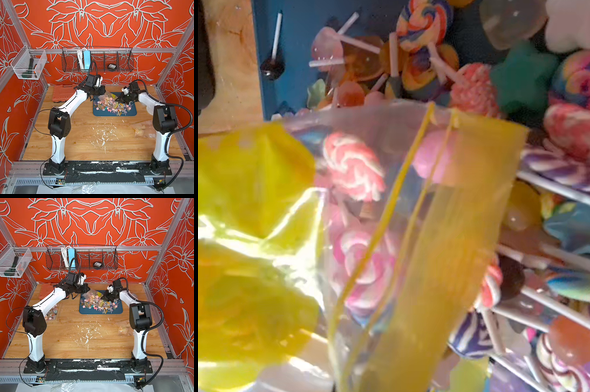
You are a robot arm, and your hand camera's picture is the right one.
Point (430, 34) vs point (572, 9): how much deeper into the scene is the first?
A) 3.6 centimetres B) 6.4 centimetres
A)
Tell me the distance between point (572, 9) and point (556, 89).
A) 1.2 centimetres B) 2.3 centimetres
B)
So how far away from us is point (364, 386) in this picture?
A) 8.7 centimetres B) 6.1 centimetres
A)
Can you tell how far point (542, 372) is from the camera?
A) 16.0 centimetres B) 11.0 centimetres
A)
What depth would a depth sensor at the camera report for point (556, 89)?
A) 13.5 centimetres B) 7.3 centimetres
A)
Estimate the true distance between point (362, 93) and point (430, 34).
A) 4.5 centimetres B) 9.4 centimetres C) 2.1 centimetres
A)
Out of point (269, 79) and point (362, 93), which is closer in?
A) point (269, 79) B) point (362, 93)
B)
